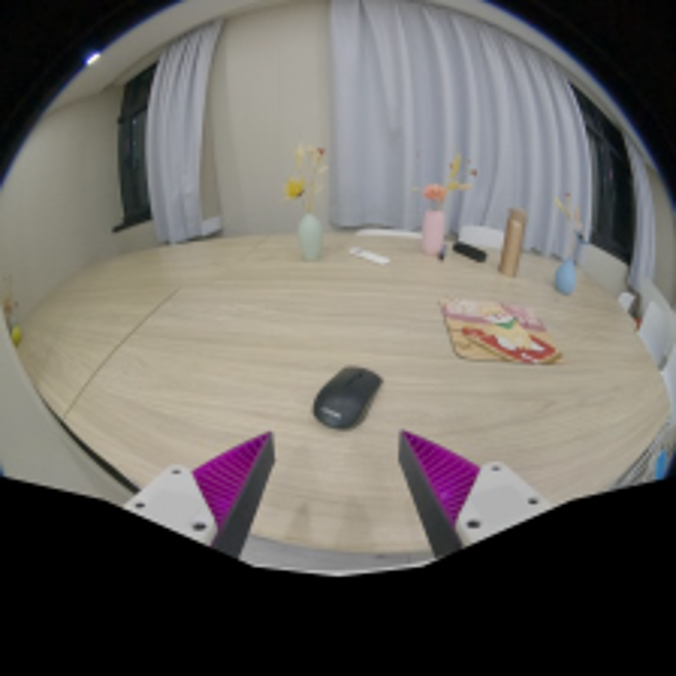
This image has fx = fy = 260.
Q: If you cut out the tall tan cylinder seen at (514,227) and the pale green vase seen at (312,233) and pasted them in a row keeping their left-to-right order, which would be leftmost, the pale green vase seen at (312,233) or the tall tan cylinder seen at (514,227)?
A: the pale green vase
Q: If things can only be pushed rightward in the camera's view, which of the pale green vase seen at (312,233) or the tall tan cylinder seen at (514,227) should be pushed to widen the gap between them?
A: the tall tan cylinder
